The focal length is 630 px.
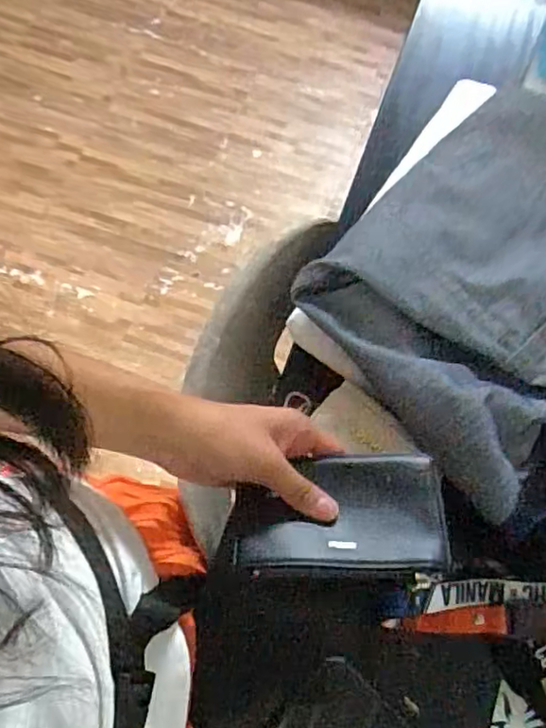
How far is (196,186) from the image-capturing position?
1564 millimetres

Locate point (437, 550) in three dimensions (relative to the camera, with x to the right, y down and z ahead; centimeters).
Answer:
(9.8, 11.1, 36.0)

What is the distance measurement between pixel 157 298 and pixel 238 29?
79.3cm

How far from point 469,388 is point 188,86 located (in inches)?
58.02

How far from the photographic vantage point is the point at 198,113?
5.403ft

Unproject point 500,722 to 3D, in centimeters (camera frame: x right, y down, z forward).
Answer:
(16.6, 26.2, 42.5)

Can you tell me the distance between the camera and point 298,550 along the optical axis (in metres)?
0.364

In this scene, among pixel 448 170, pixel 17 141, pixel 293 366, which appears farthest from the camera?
pixel 17 141

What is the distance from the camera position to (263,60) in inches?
67.09

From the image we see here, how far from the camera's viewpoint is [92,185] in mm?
1574

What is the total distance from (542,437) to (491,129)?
0.270 m

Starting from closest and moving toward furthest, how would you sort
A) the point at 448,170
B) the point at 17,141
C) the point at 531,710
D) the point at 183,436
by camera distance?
the point at 183,436
the point at 531,710
the point at 448,170
the point at 17,141

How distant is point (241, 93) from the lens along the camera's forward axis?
65.06 inches

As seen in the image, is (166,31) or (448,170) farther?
(166,31)

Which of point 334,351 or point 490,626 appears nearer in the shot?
point 490,626

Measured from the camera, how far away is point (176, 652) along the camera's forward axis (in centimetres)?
35.3

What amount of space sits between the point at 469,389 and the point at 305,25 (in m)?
1.591

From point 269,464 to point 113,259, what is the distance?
1.190m

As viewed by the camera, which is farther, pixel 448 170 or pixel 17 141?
pixel 17 141

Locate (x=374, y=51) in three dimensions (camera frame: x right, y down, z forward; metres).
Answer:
(0.263, -0.781, 1.696)

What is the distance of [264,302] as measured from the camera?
0.573m

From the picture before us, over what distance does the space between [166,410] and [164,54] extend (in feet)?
5.242

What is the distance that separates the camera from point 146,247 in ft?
4.923
